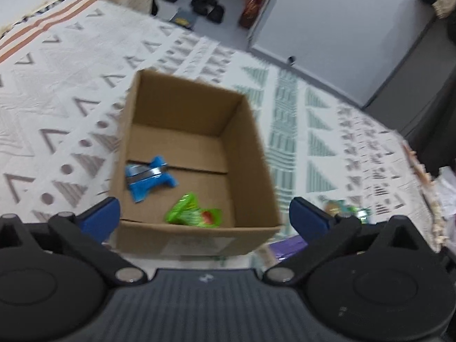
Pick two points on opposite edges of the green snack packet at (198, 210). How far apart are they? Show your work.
Actual size ≈ 5.8 cm
Opposite edges: (172, 207), (221, 213)
Size in the image = sqrt((221 - 172)^2 + (213 - 207)^2) = 49 px
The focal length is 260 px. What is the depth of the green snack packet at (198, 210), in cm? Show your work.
Depth = focal length * actual size / size in the image = 260 * 5.8 / 49 = 30.8 cm
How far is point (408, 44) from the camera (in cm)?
119.7
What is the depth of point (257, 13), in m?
1.735
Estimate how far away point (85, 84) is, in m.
0.406
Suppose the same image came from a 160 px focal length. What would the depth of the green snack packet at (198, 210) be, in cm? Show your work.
Depth = focal length * actual size / size in the image = 160 * 5.8 / 49 = 18.9 cm
